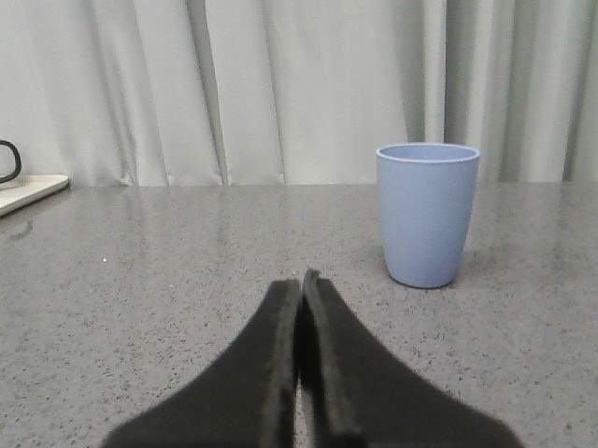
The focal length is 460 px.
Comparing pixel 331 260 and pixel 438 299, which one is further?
pixel 331 260

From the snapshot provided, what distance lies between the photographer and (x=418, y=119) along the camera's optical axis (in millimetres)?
684

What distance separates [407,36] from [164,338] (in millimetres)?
530

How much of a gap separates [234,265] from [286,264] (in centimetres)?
4.7

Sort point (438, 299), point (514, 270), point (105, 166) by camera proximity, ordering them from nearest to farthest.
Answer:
1. point (438, 299)
2. point (514, 270)
3. point (105, 166)

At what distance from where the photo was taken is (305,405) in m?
0.10

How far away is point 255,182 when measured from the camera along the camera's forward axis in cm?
70.7

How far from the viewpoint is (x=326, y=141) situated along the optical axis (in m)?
0.69

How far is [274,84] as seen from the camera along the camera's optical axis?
67.3 centimetres

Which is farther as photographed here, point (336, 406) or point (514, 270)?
point (514, 270)

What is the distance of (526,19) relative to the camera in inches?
25.78

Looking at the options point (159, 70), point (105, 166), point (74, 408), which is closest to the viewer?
point (74, 408)

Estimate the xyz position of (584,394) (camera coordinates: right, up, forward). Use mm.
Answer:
(153, -103, 248)

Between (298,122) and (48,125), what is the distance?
15.11 inches

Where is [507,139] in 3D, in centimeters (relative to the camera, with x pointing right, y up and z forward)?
(31.9, 9.8, 70.8)

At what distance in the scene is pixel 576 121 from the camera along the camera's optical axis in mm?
702

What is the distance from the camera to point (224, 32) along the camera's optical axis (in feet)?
2.05

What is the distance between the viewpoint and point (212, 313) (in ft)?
1.12

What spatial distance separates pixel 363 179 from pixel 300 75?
0.18 meters

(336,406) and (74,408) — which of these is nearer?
(336,406)

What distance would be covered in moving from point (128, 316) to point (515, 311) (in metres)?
0.28

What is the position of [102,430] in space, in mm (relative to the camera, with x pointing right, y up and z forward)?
(-100, -115, 233)

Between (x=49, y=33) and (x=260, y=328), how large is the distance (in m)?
0.71
